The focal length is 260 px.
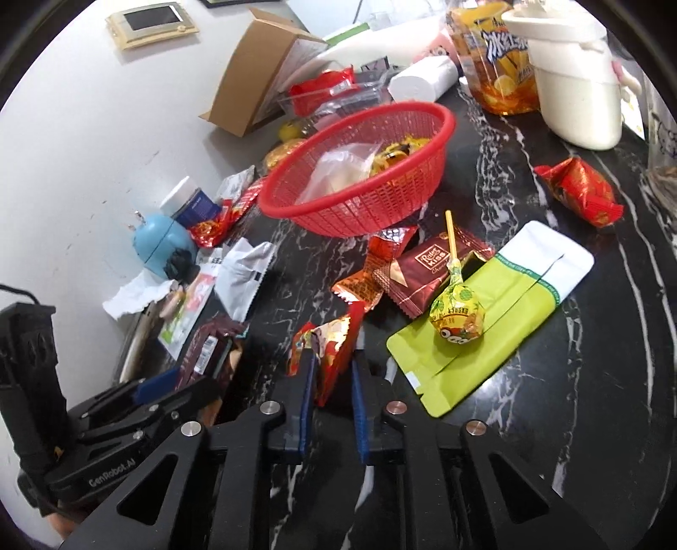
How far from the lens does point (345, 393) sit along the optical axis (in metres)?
0.140

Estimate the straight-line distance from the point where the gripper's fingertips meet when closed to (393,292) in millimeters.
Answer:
49

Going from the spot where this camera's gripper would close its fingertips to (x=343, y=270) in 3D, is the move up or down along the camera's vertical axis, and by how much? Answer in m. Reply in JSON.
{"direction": "up", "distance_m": 0.050}

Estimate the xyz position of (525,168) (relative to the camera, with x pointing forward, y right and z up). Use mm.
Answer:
(157, 161, 101)

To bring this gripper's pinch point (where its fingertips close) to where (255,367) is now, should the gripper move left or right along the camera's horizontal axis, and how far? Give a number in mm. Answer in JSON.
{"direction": "left", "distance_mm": 60}

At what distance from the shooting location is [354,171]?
8.39 inches

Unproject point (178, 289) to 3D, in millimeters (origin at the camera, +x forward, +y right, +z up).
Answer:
(315, -213, 0)

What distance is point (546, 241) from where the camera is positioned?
0.114 meters

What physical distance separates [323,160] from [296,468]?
245mm

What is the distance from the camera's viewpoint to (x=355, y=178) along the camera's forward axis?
0.214 metres

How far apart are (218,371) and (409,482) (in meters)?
0.143

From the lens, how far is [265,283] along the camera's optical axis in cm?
24.0

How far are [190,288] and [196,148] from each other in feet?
1.059

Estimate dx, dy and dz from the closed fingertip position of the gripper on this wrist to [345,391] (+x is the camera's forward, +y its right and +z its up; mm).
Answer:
(11, 6, -21)

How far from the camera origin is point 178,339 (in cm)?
26.9

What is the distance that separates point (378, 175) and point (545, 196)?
0.428ft

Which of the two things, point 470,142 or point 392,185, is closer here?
point 392,185

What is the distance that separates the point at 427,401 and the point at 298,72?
21.12 inches

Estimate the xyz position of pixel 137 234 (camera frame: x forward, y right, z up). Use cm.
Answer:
(30.2, -29.0, 8.2)

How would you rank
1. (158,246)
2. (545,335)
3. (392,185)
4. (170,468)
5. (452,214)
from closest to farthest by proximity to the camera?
(170,468)
(545,335)
(392,185)
(452,214)
(158,246)

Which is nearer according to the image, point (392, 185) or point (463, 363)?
point (463, 363)

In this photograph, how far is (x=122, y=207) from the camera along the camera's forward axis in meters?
0.314

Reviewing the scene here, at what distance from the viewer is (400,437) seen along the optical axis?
0.217 feet

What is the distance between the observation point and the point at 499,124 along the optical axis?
0.205 m

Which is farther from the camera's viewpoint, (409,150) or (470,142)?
(470,142)

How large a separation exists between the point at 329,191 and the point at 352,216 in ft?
0.237

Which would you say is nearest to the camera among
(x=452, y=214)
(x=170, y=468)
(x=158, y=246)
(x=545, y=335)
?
(x=170, y=468)
